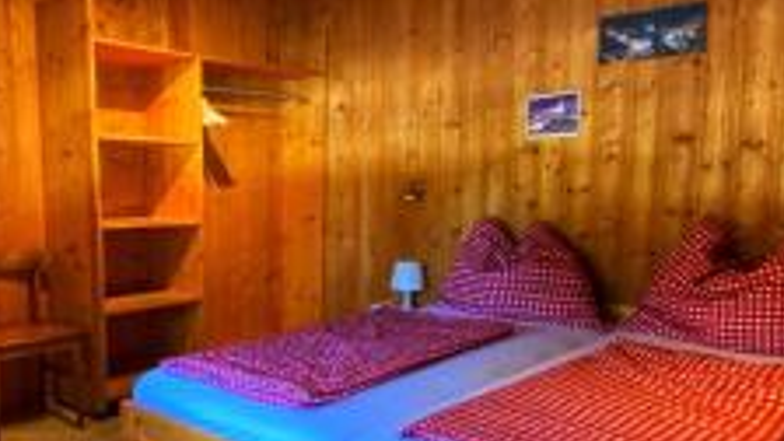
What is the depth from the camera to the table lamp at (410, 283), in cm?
399.6
